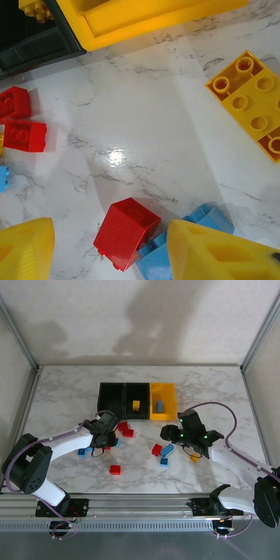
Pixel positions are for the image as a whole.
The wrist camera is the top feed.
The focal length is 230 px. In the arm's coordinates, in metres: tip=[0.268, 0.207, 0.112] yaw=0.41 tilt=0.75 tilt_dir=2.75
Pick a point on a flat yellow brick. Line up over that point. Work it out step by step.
Flat yellow brick: at (255, 105)
Going straight down, the gripper lands at: (181, 198)
Error right in the image ≈ 0.052 m
Error up in the image ≈ 0.061 m
Image right, in the arm's axes = (cos(yaw), sin(yaw)) = (cos(0.41), sin(0.41)) = (0.917, 0.399)
Image up, in the arm's axes = (-sin(yaw), cos(yaw)) = (-0.399, 0.917)
Move = error right × image right + error up × image up = 0.052 × (0.917, 0.399) + 0.061 × (-0.399, 0.917) = (0.023, 0.077) m
New position = tip + move = (0.268, 0.207) + (0.023, 0.077) = (0.291, 0.284) m
Length of the move = √(0.023² + 0.077²) = 0.080 m
Lined up before the move (within 0.02 m)? 0.080 ≥ 0.02, so no
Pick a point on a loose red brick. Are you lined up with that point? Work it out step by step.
Loose red brick: at (126, 233)
Going straight down, the gripper lands at: (181, 198)
Error right in the image ≈ -0.031 m
Error up in the image ≈ -0.024 m
Image right, in the arm's axes = (cos(yaw), sin(yaw)) = (cos(0.41), sin(0.41)) = (0.917, 0.399)
Image up, in the arm's axes = (-sin(yaw), cos(yaw)) = (-0.399, 0.917)
Move = error right × image right + error up × image up = -0.031 × (0.917, 0.399) + (-0.024) × (-0.399, 0.917) = (-0.019, -0.034) m
New position = tip + move = (0.268, 0.207) + (-0.019, -0.034) = (0.249, 0.173) m
Length of the move = √((-0.019)² + (-0.034)²) = 0.039 m
Lined up (within 0.02 m)? 0.039 ≥ 0.02, so no
